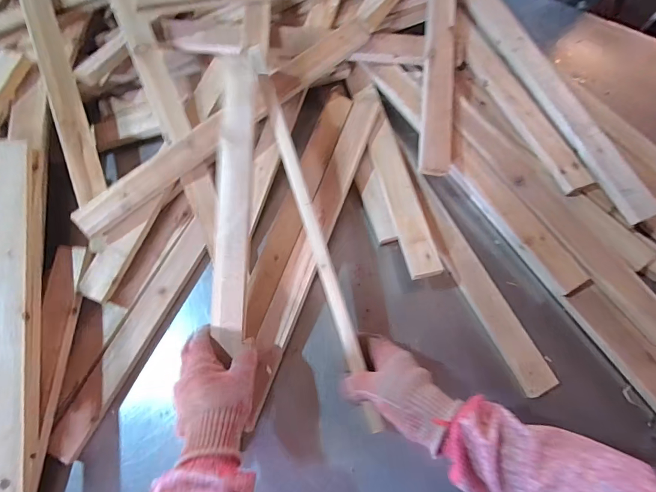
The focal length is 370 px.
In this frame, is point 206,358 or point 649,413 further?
point 649,413

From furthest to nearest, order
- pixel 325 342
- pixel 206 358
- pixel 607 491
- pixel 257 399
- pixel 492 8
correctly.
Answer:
pixel 492 8, pixel 325 342, pixel 257 399, pixel 206 358, pixel 607 491

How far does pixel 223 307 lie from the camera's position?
0.438m

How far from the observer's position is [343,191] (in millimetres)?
531

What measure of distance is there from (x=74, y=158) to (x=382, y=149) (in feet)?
1.463

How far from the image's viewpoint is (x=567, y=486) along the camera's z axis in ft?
0.976

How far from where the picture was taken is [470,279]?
0.512 m

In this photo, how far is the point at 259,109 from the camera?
48.1cm

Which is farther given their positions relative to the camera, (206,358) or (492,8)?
(492,8)

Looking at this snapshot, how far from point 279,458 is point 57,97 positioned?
59.5cm

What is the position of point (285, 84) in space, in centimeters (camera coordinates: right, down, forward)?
(-6.3, -23.5, 54.0)

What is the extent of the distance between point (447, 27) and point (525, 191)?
0.286m

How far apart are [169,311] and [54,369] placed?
14.9cm

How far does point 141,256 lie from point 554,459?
533 mm

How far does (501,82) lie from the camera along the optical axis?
23.62 inches

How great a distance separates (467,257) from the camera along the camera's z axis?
0.521 meters

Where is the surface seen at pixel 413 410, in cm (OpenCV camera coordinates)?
(8.7, 16.7, 36.8)

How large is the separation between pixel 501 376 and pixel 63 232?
2.188 ft

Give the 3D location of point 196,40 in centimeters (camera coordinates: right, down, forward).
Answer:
(-20.1, -31.3, 56.5)

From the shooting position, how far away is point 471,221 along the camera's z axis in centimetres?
58.1

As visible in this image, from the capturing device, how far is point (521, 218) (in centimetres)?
51.8

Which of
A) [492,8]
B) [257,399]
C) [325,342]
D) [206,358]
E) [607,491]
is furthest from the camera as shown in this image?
[492,8]

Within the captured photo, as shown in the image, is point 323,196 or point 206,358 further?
point 323,196
